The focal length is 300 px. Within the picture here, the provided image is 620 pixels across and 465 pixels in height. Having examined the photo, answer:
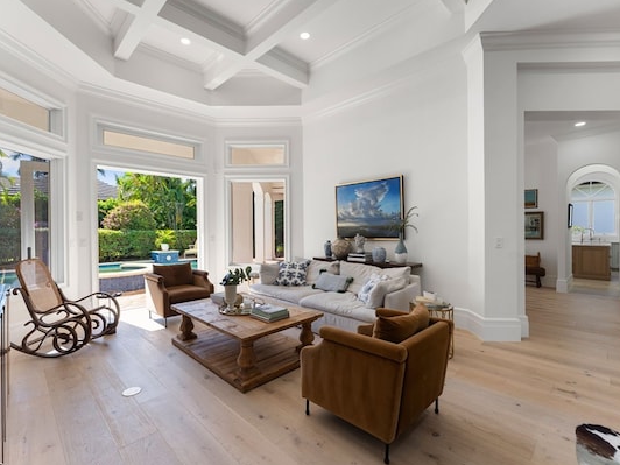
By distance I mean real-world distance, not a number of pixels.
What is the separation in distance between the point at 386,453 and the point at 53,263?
4.84 m

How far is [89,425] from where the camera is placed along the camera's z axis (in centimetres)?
201

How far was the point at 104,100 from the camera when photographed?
4.65 metres

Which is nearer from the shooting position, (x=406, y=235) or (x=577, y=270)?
(x=406, y=235)

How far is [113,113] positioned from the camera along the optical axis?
4.76m

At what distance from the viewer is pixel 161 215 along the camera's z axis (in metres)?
10.8

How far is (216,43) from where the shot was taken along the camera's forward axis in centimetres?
388

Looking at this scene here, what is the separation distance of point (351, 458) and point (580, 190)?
10.1 m

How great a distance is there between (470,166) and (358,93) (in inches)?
88.4

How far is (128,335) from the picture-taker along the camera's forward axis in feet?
12.2

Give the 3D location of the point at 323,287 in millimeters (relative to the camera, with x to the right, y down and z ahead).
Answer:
(187, 808, 4481)

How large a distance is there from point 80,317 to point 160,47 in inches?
157

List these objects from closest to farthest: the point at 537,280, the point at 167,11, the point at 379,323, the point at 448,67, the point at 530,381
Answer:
the point at 379,323 → the point at 530,381 → the point at 167,11 → the point at 448,67 → the point at 537,280

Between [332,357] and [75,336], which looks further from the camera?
[75,336]

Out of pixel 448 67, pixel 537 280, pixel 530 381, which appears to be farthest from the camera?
pixel 537 280

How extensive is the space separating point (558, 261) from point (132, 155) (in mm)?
8478

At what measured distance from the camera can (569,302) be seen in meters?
5.44

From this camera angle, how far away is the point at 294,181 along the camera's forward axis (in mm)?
6111

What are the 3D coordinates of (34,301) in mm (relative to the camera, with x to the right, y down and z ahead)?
(-2960, 737, 3119)

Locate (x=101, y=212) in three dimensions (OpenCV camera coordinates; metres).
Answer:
(-7.00, -0.67, 9.88)

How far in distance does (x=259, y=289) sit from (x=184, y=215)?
25.4 ft

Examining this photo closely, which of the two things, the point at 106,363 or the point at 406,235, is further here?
the point at 406,235

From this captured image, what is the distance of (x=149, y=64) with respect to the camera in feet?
15.1
